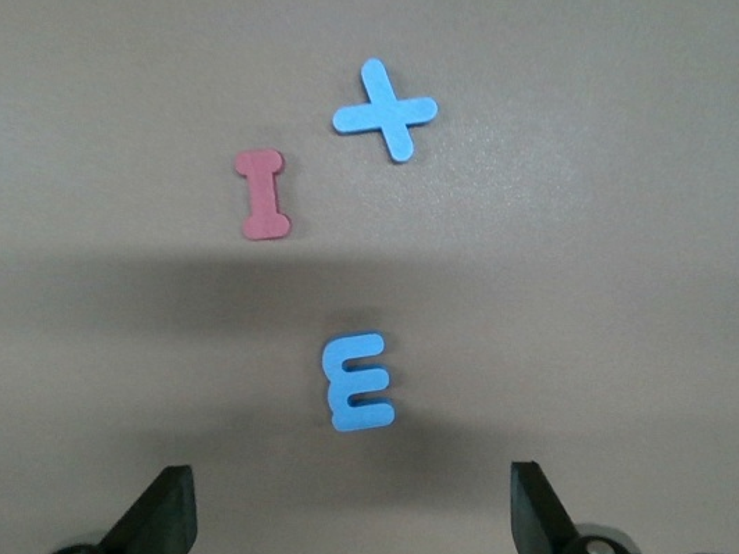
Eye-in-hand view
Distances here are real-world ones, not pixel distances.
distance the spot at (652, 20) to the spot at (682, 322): 4.6 inches.
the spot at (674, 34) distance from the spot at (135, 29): 7.9 inches.
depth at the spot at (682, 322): 8.2 inches.
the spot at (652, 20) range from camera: 7.7 inches.
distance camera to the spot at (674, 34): 7.8 inches.
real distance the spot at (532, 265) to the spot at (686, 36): 4.1 inches.
